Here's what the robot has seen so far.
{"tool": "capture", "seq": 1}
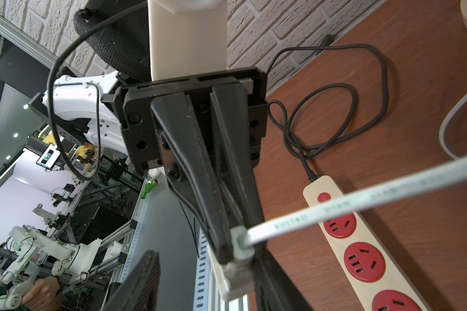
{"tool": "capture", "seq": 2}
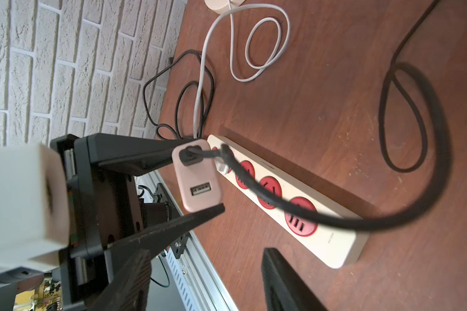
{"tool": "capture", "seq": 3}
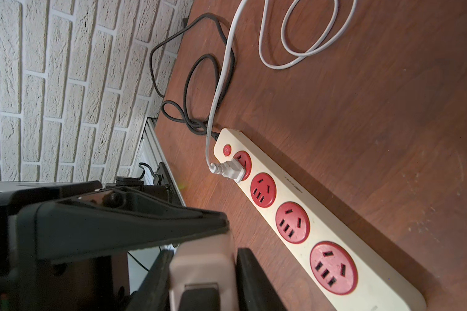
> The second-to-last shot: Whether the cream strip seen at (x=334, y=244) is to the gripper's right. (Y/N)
Y
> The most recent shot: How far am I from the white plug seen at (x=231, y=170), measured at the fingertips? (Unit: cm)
17.0 cm
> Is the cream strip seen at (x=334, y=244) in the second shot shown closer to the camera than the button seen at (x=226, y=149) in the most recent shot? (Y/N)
Y
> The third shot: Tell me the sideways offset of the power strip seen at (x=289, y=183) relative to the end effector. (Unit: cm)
8.6 cm to the right
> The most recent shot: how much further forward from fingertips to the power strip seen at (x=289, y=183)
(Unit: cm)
11.8 cm
